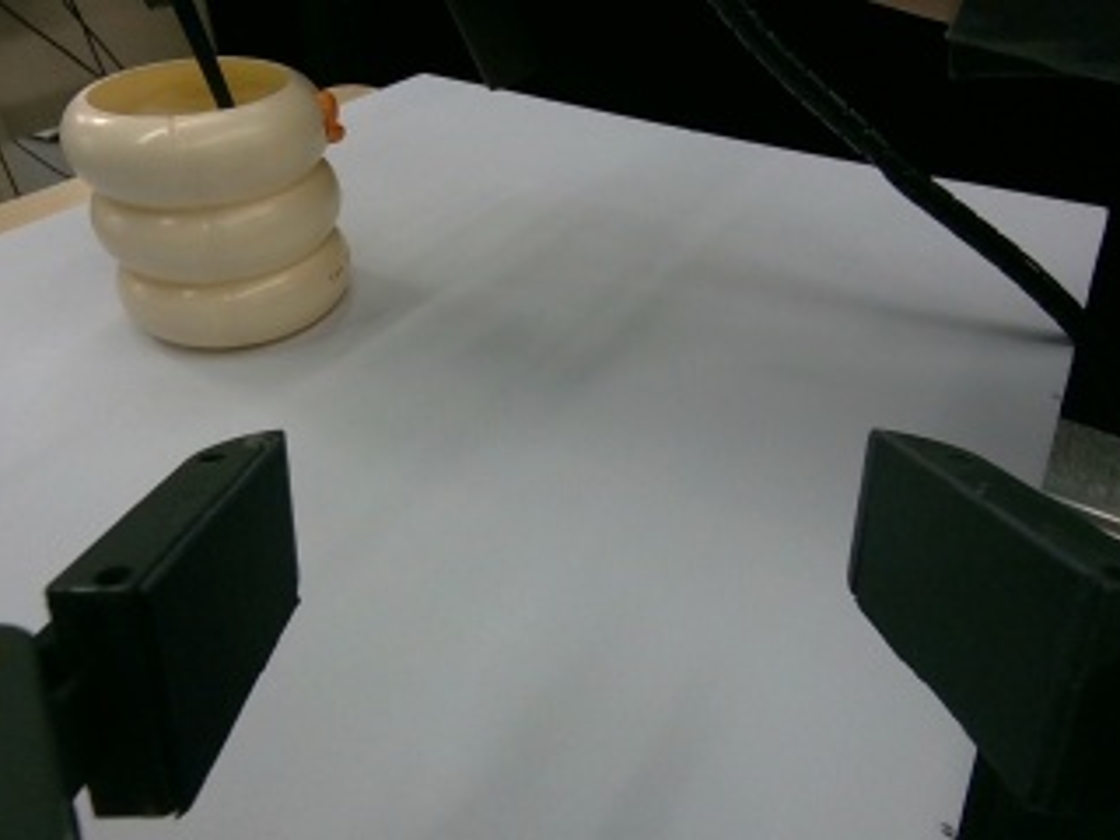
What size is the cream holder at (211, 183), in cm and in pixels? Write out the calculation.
Actual size ≈ 13.1 cm
Opposite edges: (179, 62), (235, 344)
Apparent size = √((235 - 179)² + (344 - 62)²) = 288 px
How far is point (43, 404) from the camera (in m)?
0.306
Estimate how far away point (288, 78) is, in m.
0.315
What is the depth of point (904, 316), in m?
0.358
